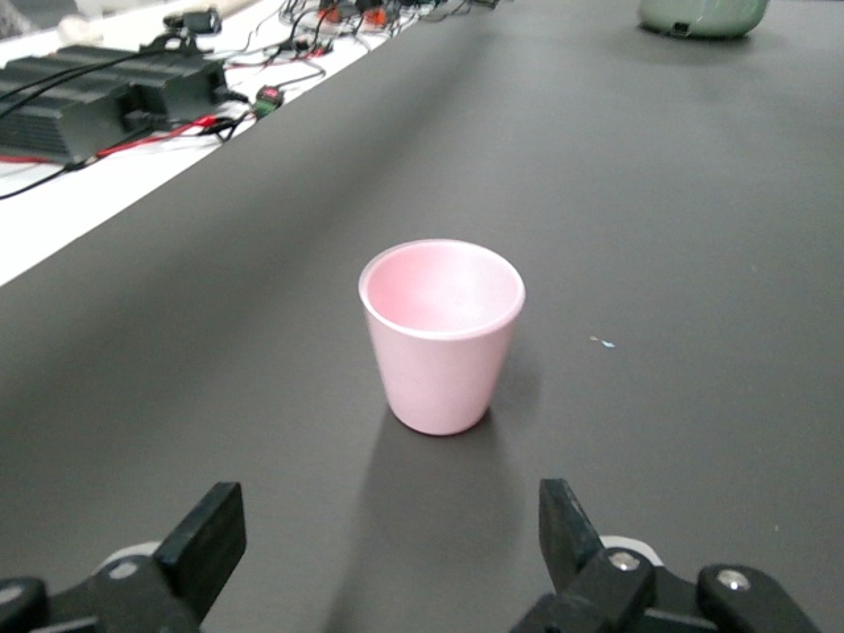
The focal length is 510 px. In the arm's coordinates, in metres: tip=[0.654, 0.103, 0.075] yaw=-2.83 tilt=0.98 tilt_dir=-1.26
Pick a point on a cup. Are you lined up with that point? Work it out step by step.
Cup: pixel (443, 300)
Where the gripper would land if lowered straight down: (404, 606)
Gap right in the picture ≈ 0.021 m
Gap up in the picture ≈ 0.133 m
Picture right, in the arm's axes = (cos(yaw), sin(yaw)) = (cos(-2.83), sin(-2.83)) = (-0.952, -0.307)
Picture up, in the arm's axes = (-sin(yaw), cos(yaw)) = (0.307, -0.952)
Move = gap right · picture right + gap up · picture up = 0.021 · (-0.952, -0.307) + 0.133 · (0.307, -0.952) = (0.021, -0.133) m
Goal = tip + move = (0.654, 0.103) + (0.021, -0.133) = (0.675, -0.030) m
Length of the move = √(0.021² + (-0.133)²) = 0.135 m
Lined up (within 0.02 m)? 0.135 ≥ 0.02, so no
